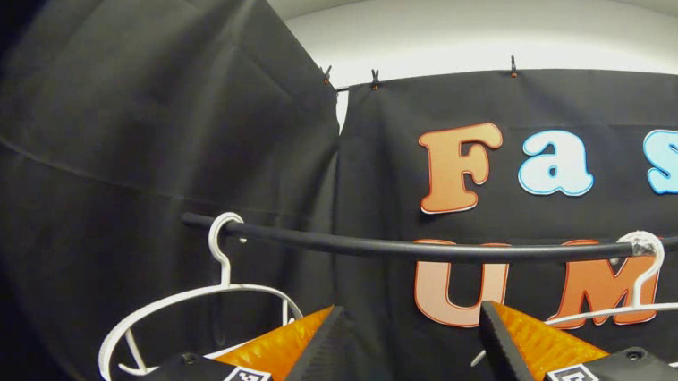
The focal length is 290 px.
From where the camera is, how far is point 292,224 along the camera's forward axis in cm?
89.9

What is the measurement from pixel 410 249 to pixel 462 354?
79.4 cm

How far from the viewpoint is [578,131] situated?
0.673 metres

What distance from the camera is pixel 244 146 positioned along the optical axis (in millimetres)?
723

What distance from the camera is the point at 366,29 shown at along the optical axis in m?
1.445

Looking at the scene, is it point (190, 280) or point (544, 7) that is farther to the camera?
point (544, 7)

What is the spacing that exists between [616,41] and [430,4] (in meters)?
1.104

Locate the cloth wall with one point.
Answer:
(154, 120)

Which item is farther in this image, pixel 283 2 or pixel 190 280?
pixel 283 2

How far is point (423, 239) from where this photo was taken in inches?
35.13

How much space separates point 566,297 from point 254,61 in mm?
1167

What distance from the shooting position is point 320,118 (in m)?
1.109

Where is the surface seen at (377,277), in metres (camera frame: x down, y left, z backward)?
(0.355, -0.123, -0.977)

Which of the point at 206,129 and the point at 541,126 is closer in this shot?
the point at 206,129

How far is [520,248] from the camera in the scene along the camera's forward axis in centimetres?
21.6

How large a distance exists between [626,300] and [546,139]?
0.662 meters

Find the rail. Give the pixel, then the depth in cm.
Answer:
(467, 252), 22.6 cm

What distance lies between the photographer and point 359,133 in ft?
3.843

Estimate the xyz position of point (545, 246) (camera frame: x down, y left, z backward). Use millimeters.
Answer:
(63, -186, -210)
